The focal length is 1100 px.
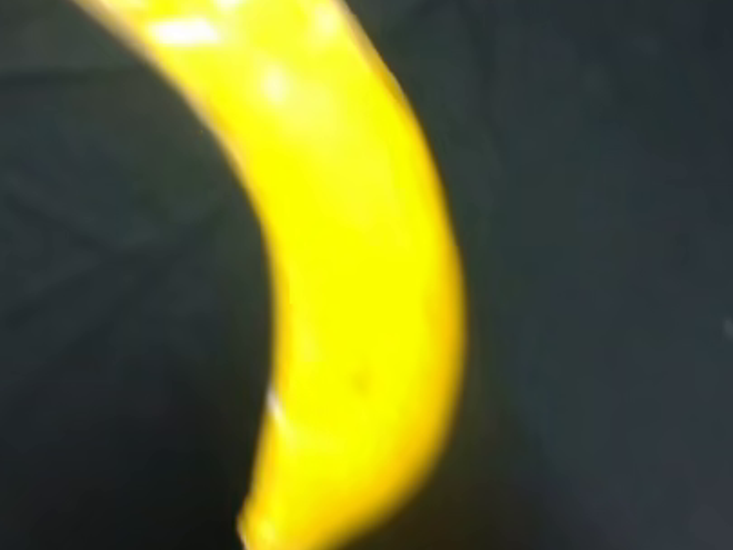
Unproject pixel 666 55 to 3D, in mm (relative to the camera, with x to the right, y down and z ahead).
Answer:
(115, -84, 422)

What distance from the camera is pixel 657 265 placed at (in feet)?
1.368

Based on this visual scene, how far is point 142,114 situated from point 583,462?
8.27 inches

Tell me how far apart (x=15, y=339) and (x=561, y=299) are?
204mm

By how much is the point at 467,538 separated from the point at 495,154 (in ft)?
0.467

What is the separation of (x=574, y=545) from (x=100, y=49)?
0.840ft

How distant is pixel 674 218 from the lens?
1.373ft

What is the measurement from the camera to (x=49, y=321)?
412 millimetres

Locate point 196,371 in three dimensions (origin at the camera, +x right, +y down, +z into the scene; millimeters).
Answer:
(-63, 36, 411)

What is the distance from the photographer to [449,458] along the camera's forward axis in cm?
41.1

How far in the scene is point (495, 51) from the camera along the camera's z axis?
0.421 m

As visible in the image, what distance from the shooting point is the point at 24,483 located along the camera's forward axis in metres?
0.410

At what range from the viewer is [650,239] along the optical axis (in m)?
0.418

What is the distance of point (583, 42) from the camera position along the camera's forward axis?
1.383 feet

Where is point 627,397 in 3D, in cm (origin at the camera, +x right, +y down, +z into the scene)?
(9.6, 4.5, 41.4)

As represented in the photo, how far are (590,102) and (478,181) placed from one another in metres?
0.053

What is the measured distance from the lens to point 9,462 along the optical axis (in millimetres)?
410

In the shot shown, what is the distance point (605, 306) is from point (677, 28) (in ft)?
0.364
